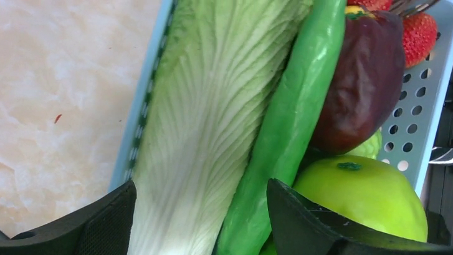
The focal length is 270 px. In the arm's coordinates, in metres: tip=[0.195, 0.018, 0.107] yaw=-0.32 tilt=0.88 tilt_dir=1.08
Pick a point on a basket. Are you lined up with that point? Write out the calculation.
Basket: at (410, 127)
Spot straight below the gripper: (202, 184)
Gap right in the image ≈ 0.171 m
Gap up in the image ≈ 0.037 m
Image right, in the arm's axes = (cos(yaw), sin(yaw)) = (cos(-0.32), sin(-0.32)) = (0.949, -0.315)
Image up, in the arm's axes = (-sin(yaw), cos(yaw)) = (0.315, 0.949)
Move = gap right · image right + gap up · image up = 0.171 · (0.949, -0.315) + 0.037 · (0.315, 0.949) = (0.174, -0.019) m
Target = tip + move = (0.195, 0.018) + (0.174, -0.019) = (0.369, -0.001) m
Length of the move = √(0.174² + (-0.019)²) = 0.175 m
Lined up (within 0.02 m)? 0.175 ≥ 0.02, so no
